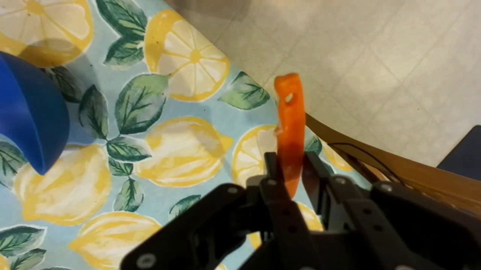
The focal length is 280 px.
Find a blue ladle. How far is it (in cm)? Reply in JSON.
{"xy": [41, 108], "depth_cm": 17.2}
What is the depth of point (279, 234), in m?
0.086
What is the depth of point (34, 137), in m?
0.210
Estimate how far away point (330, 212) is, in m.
0.127
